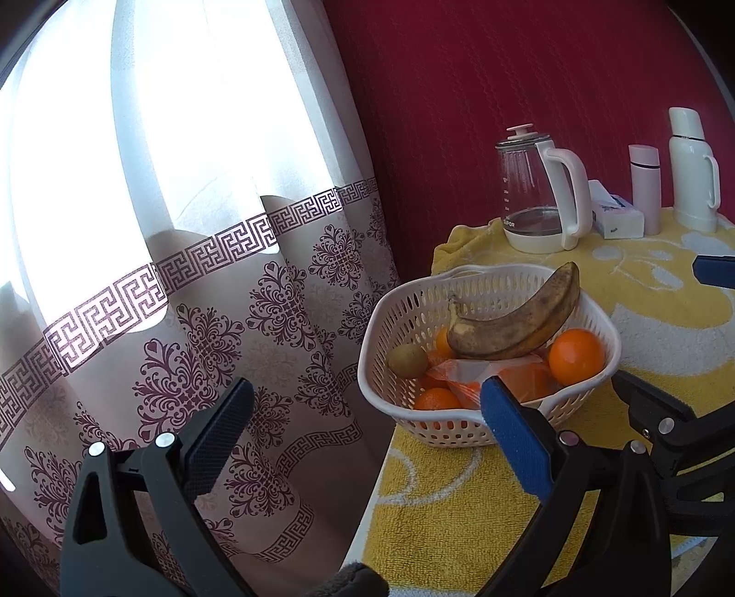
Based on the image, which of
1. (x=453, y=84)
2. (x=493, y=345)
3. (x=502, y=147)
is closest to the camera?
(x=493, y=345)

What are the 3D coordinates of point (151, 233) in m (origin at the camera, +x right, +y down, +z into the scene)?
(-0.296, -0.093, 0.303)

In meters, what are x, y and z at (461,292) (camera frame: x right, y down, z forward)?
(0.090, -0.008, 0.252)

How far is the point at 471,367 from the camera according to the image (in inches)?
6.66

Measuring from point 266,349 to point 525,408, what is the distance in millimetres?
404

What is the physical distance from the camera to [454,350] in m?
0.198

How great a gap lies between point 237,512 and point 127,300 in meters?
0.285

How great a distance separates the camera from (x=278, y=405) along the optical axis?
0.462 meters

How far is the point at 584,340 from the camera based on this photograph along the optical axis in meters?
0.125

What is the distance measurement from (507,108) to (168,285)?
0.978m

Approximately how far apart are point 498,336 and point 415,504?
118mm

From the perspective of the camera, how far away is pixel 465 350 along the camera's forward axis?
0.187m

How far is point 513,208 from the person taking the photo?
0.390 m

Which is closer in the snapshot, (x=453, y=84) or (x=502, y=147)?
(x=502, y=147)

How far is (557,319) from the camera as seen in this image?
0.152 m

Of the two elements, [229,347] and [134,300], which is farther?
[229,347]

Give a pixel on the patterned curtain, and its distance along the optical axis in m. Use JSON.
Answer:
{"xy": [207, 299], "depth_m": 0.376}

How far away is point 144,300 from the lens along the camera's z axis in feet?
0.711
